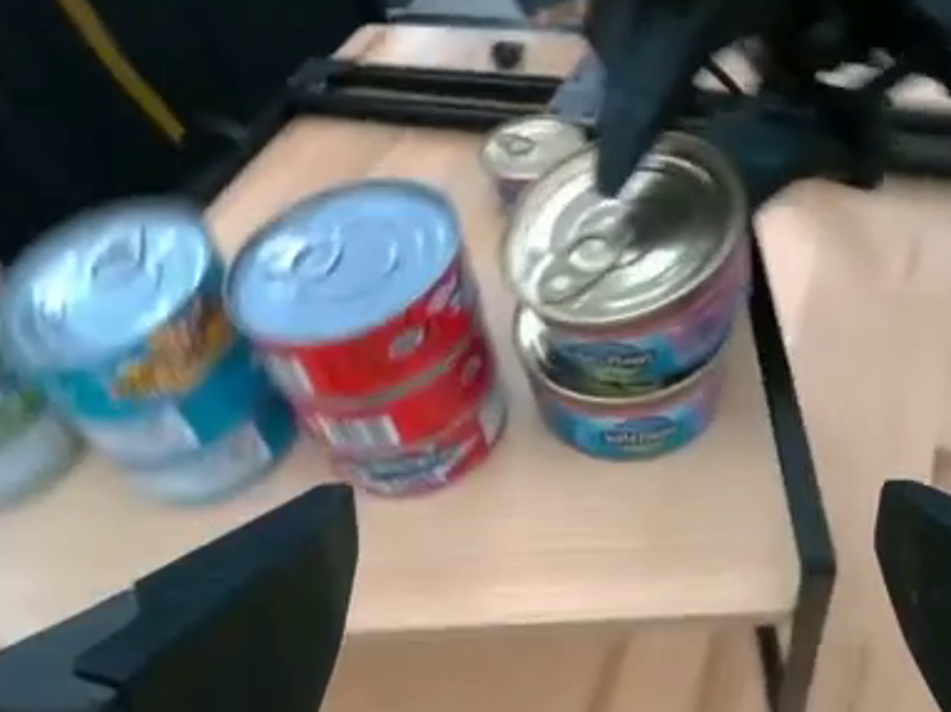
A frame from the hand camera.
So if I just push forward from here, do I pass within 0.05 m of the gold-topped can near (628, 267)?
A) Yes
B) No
A
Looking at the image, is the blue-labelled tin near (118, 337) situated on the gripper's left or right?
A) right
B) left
B
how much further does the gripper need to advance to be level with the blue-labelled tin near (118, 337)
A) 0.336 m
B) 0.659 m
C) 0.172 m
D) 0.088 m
C
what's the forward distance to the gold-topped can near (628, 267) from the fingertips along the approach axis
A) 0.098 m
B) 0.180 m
B
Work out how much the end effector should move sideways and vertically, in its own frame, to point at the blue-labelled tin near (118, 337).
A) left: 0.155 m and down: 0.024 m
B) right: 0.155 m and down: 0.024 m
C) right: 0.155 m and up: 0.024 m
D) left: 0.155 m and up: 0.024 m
A
